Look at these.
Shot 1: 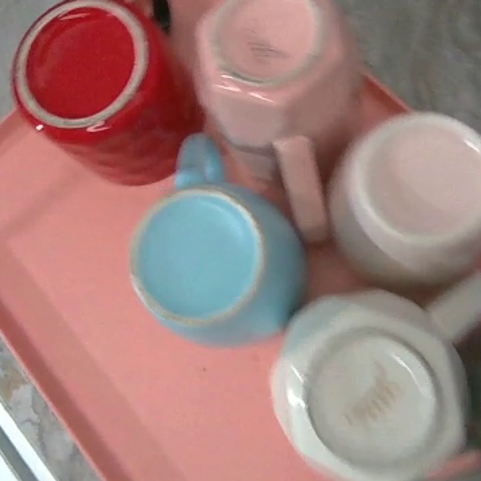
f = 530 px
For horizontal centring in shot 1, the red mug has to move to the right.
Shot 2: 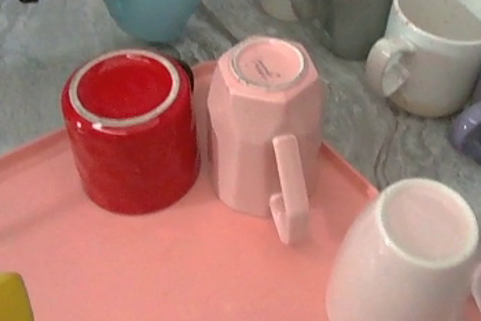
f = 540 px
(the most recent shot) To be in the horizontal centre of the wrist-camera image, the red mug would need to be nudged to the right.
